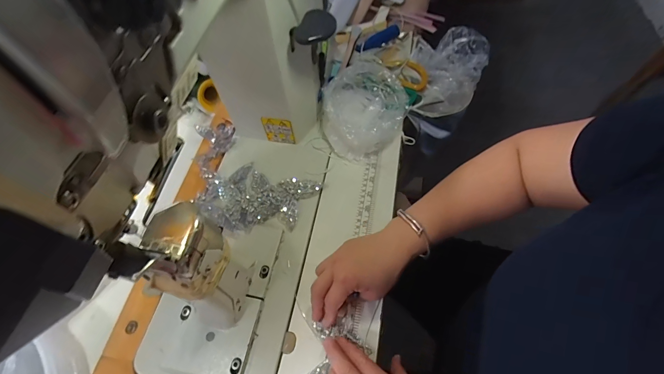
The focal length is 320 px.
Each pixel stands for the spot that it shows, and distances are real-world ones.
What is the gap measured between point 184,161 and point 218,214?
0.22 m

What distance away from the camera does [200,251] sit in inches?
11.27

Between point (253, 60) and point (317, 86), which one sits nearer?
point (253, 60)

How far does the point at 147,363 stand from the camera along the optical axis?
15.18 inches

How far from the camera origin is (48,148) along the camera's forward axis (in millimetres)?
132

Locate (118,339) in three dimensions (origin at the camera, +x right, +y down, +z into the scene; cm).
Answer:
(-27.2, 19.4, 40.3)

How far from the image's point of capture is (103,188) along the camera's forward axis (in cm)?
17.5

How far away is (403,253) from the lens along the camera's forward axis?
36.1 cm

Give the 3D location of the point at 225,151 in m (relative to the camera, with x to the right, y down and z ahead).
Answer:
(-0.182, -0.061, 0.539)

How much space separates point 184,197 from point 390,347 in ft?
1.53

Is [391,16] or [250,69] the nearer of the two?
[250,69]

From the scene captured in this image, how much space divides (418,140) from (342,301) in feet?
1.25

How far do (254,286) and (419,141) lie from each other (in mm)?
413

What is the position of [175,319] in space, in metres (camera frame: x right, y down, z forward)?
(-0.199, 0.169, 0.402)

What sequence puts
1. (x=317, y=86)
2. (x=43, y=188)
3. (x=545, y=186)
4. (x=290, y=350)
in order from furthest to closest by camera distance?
(x=317, y=86), (x=290, y=350), (x=545, y=186), (x=43, y=188)

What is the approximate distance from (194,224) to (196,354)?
19.6 cm

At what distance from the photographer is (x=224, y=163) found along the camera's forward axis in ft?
1.82

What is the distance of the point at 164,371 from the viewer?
0.38 meters

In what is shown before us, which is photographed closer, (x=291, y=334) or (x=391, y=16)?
(x=291, y=334)

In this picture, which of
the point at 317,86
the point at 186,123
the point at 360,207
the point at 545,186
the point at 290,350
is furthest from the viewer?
the point at 186,123

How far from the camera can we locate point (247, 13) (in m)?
0.35

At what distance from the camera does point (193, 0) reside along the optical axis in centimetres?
19.8

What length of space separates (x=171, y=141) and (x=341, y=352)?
27.4 centimetres
